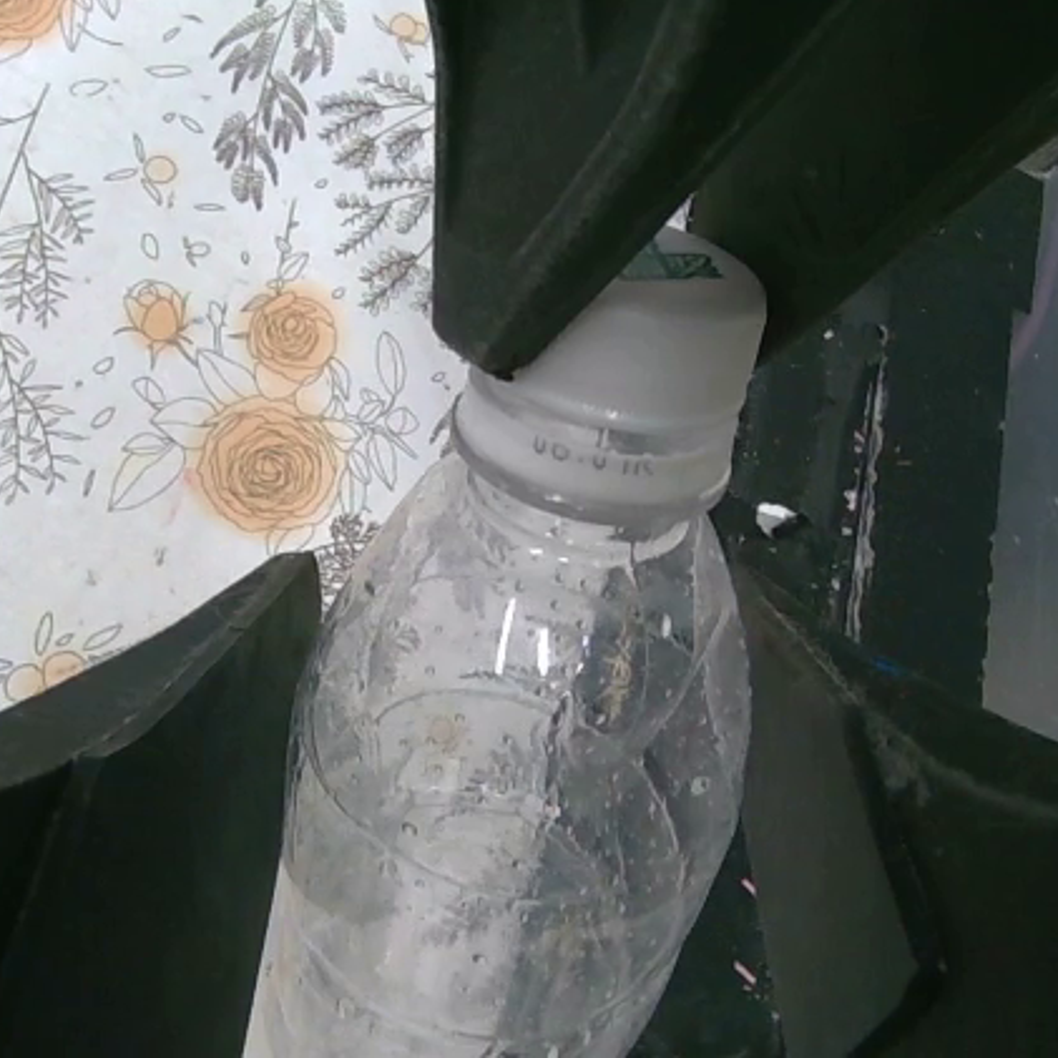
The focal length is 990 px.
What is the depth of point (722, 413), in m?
0.10
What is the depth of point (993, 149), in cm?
7.9
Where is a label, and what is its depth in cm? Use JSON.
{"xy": [687, 267], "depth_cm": 10.0}
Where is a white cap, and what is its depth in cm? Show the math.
Position in the image: (654, 360)
Edges: (531, 481), (765, 306)
Apparent size = √((765 − 531)² + (481 − 306)²) = 292 px
True size ≈ 3.0 cm
Depth = focal length × true size / apparent size = 990 × 3.0 / 292 = 10.2 cm
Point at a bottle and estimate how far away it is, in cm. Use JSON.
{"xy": [521, 757], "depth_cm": 10.8}
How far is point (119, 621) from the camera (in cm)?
26.4
